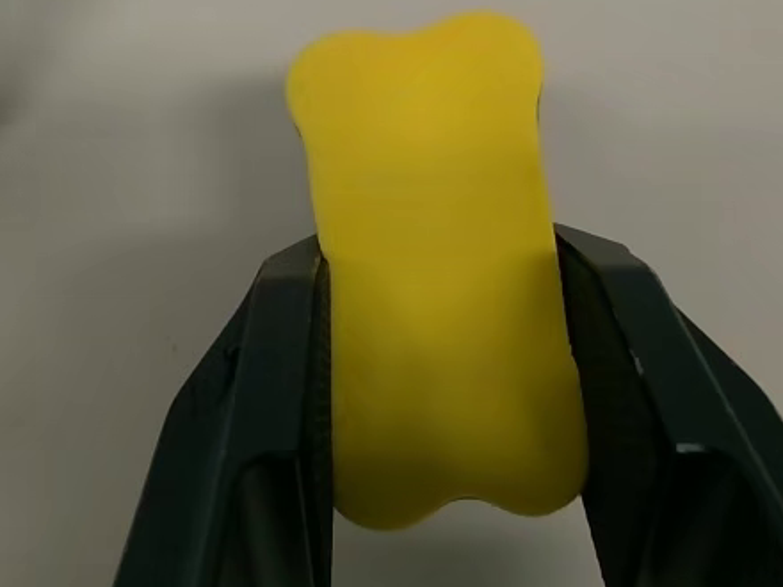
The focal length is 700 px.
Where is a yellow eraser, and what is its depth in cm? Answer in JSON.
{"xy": [458, 402], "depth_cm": 8.0}
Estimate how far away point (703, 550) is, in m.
0.063
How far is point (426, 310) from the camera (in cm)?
8.3
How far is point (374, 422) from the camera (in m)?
0.081
